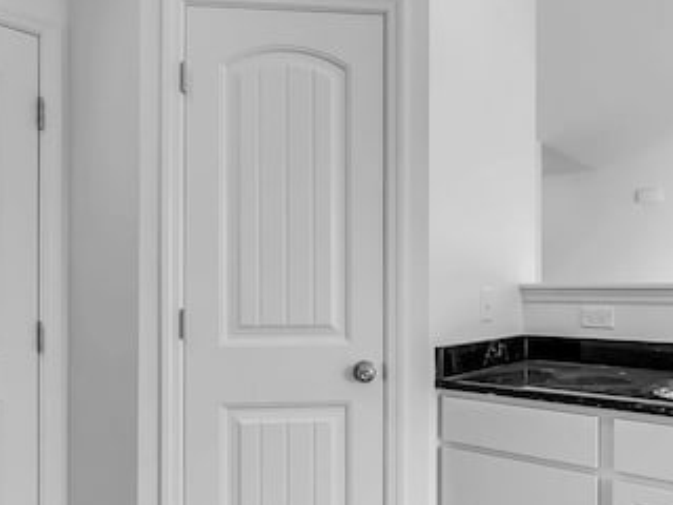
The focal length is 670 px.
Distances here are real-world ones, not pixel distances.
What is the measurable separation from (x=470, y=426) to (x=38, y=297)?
1.43m

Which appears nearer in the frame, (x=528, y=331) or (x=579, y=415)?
(x=579, y=415)

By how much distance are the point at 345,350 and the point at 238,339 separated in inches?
12.3

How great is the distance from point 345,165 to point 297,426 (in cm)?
77

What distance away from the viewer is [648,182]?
5.45 m

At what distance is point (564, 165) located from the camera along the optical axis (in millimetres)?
5592

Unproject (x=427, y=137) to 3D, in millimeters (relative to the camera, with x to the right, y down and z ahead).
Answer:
(271, -333, 1953)

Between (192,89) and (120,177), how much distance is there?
34 cm

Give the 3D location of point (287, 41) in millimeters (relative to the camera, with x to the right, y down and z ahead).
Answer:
(-138, -610, 1977)

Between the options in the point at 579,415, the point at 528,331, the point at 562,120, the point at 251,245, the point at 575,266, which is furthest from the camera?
the point at 575,266

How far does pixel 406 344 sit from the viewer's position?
1934mm

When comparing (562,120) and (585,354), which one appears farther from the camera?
(562,120)

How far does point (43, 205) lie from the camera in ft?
7.37

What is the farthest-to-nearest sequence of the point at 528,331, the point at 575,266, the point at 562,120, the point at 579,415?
the point at 575,266, the point at 562,120, the point at 528,331, the point at 579,415

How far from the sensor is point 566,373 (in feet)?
6.89

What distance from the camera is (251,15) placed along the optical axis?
1.98 m

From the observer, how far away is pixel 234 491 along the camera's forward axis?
192cm

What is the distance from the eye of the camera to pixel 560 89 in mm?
4118

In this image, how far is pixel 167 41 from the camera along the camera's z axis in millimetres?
1949

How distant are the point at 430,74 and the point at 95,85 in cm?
104

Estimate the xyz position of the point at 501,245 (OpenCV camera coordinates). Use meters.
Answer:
(0.58, -0.02, 2.30)

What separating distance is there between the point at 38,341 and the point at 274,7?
50.9 inches

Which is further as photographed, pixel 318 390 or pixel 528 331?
pixel 528 331
